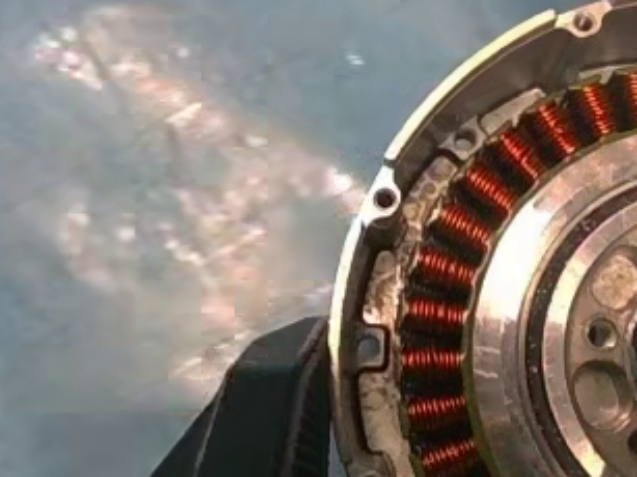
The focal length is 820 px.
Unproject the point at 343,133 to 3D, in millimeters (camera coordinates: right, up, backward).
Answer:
(4, 17, -137)

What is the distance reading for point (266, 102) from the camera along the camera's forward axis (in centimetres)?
14.0

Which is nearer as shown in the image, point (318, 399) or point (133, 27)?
point (318, 399)

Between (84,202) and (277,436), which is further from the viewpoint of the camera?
(84,202)

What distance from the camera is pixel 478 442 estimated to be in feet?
0.345

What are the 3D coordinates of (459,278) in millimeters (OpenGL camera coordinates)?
(19, -5, -110)

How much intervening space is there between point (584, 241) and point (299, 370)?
0.045 metres

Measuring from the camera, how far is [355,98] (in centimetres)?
13.8

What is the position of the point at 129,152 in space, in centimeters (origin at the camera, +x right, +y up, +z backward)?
(-3.1, 1.4, -13.9)

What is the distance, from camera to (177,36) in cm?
14.4

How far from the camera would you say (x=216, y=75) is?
0.142 m

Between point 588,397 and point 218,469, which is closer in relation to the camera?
point 218,469

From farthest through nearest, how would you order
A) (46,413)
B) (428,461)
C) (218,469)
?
(46,413) > (428,461) > (218,469)

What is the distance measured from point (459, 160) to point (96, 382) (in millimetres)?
65

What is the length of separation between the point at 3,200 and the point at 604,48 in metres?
0.097

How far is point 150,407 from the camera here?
0.128 m

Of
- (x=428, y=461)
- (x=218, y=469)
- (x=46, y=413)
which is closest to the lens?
(x=218, y=469)

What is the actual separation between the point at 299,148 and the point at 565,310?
5.3cm

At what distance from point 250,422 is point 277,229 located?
5.9 cm

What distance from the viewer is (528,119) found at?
11.1 centimetres

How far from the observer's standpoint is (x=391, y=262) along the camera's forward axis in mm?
112

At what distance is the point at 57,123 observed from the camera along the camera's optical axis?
0.141 m
